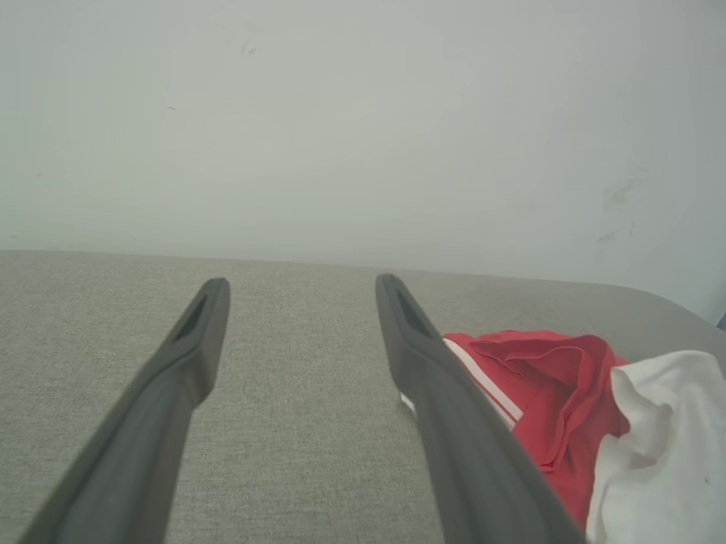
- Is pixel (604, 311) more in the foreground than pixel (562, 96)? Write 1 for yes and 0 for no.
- 1
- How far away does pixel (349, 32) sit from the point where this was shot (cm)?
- Approx. 52.7cm
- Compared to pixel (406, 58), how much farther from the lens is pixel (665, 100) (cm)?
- Approx. 14.3cm
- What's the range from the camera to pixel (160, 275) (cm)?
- Approx. 39.9cm
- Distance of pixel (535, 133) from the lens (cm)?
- Approx. 67.3cm
